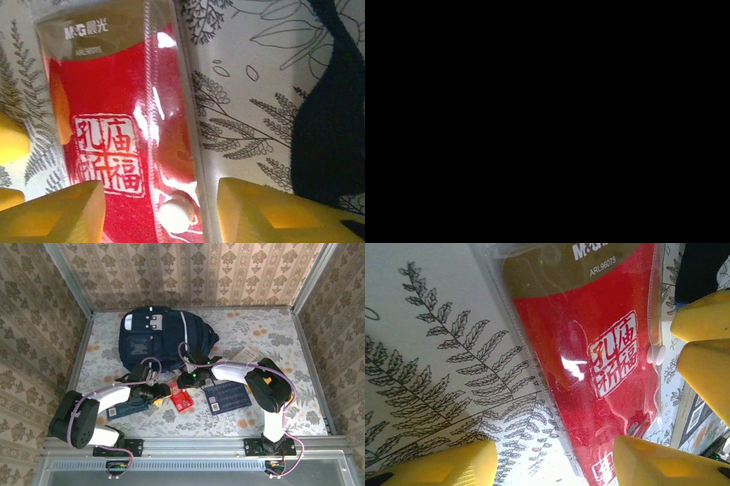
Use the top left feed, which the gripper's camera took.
Euclidean distance to the red packet @ (x=109, y=128) from fingertips (cm):
3.6
